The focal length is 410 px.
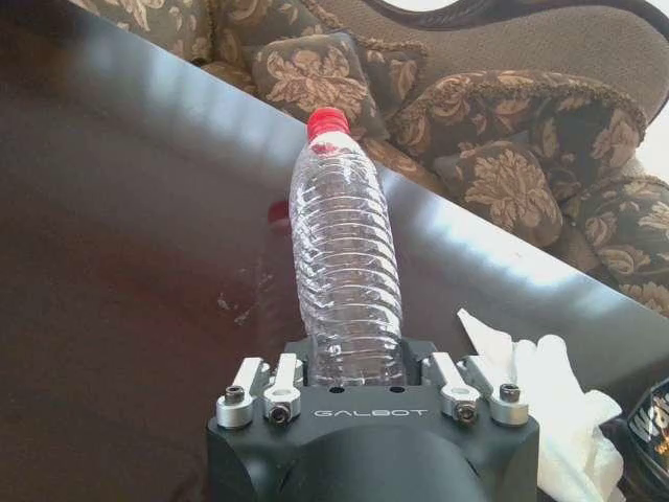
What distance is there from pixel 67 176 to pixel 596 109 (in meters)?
1.45

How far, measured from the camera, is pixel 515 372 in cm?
29.0

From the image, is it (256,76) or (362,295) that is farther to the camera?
(256,76)

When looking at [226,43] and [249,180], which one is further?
[226,43]

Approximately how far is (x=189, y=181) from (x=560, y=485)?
30.1 cm

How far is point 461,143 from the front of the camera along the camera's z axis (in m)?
1.30

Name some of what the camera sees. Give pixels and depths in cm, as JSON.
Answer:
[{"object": "bottle", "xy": [345, 263], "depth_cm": 23.6}, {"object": "crumpled paper wad", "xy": [554, 409], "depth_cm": 26.1}]

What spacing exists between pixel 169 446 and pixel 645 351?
1.460ft

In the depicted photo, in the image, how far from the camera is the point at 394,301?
0.23 metres

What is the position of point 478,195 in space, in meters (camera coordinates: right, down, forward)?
(0.424, -0.178, 1.221)

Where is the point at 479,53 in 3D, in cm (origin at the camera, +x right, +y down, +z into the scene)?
(48.9, -68.5, 139.3)

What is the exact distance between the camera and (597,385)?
0.34m

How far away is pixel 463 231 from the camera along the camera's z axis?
1.321ft

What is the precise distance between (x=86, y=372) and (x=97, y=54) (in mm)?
274

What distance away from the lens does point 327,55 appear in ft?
3.91

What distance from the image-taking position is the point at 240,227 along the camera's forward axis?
0.28 metres

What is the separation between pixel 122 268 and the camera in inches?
8.71

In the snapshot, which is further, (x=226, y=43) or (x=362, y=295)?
(x=226, y=43)
